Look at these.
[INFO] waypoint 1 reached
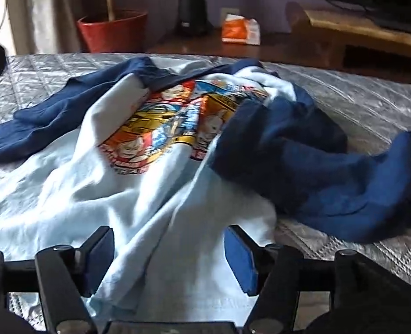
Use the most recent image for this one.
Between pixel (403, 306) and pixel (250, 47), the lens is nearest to pixel (403, 306).
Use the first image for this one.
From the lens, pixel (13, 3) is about 92.0 cm away.
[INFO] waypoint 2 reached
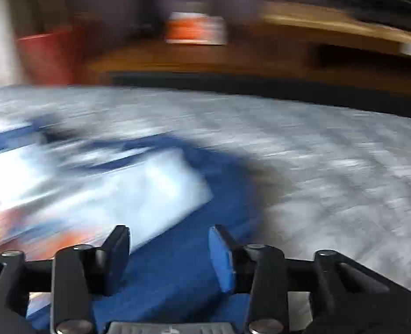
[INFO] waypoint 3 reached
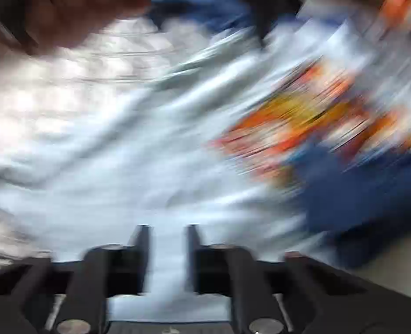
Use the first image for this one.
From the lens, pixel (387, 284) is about 7.1 cm away.
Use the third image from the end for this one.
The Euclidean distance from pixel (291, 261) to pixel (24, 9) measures 128.2 cm.
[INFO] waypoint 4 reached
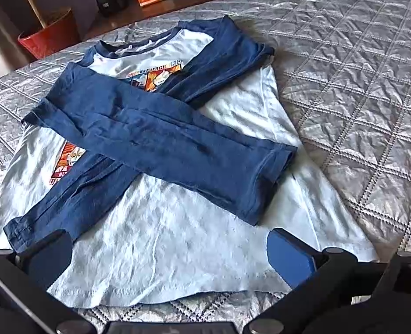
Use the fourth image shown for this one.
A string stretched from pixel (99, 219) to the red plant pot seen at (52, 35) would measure 104.6 cm.
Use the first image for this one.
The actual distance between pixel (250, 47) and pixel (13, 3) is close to 87.9 cm.
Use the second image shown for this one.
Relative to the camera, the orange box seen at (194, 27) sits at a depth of 87.4 cm.
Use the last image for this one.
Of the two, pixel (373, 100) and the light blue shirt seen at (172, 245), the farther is pixel (373, 100).
